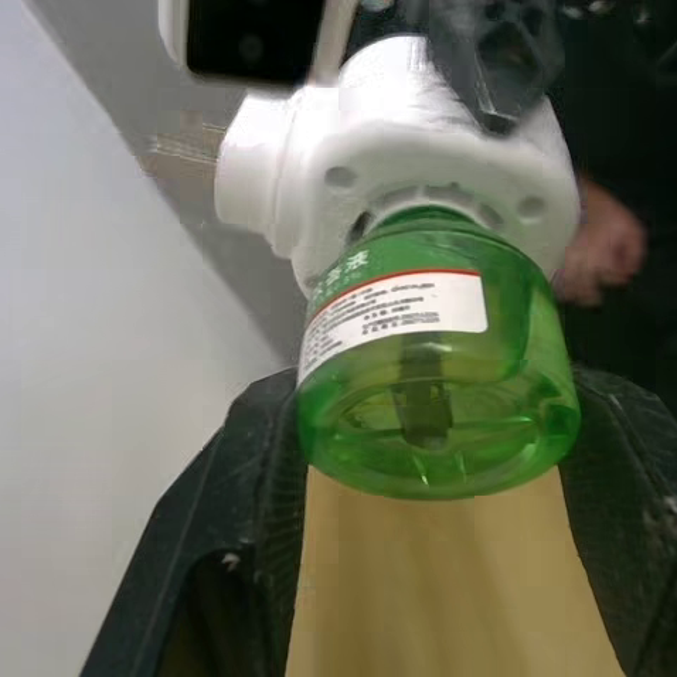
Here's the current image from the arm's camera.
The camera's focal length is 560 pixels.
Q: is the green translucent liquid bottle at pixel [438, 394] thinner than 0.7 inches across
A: nope
